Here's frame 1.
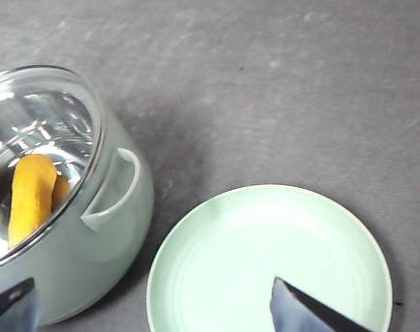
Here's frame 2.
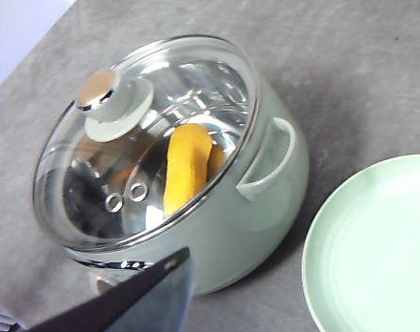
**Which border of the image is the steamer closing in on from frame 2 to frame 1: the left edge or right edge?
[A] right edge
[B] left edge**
[B] left edge

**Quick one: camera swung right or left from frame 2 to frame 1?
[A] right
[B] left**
[A] right

